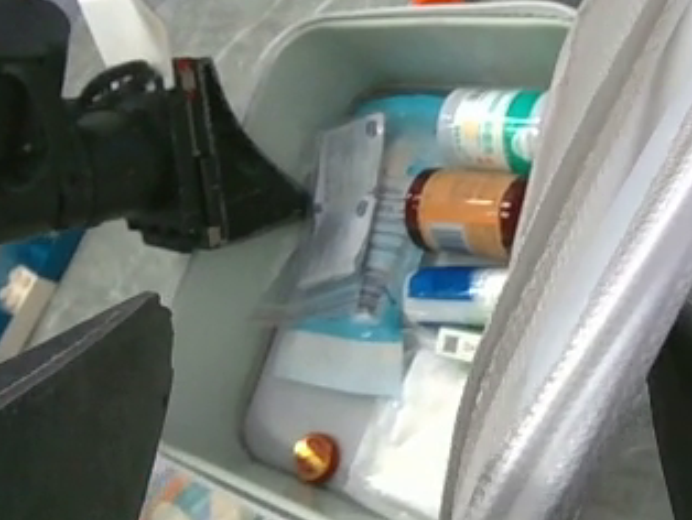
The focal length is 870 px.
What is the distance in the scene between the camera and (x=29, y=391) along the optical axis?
0.103 metres

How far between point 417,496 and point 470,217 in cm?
13.3

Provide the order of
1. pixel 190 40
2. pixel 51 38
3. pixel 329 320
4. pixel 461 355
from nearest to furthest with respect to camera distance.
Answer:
pixel 51 38 → pixel 461 355 → pixel 329 320 → pixel 190 40

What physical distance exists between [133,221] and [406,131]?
15.6cm

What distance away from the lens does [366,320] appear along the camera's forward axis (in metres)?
0.469

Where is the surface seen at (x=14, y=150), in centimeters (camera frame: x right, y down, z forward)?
(-14.1, -4.7, 38.2)

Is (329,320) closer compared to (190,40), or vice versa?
(329,320)

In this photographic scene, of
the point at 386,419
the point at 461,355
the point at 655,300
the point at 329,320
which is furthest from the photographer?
the point at 329,320

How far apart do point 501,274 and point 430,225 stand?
45mm

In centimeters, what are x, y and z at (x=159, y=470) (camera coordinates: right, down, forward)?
(-11.4, 13.0, 56.1)

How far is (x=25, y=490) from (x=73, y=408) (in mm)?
14

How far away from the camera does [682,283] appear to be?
0.100 metres

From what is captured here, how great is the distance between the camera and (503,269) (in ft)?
1.372

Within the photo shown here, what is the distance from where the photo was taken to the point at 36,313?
0.696m

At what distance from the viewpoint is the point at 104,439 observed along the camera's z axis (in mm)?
124

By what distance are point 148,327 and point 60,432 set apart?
1.24 inches

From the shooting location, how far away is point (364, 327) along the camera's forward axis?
0.470m

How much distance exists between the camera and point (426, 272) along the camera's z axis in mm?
441

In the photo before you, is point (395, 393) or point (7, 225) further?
point (395, 393)

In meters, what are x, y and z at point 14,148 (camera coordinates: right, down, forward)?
(-0.140, -0.048, 0.381)

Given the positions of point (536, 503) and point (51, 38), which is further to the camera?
point (51, 38)

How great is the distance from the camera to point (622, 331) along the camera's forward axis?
0.328 ft

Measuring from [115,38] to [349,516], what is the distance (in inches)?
10.14
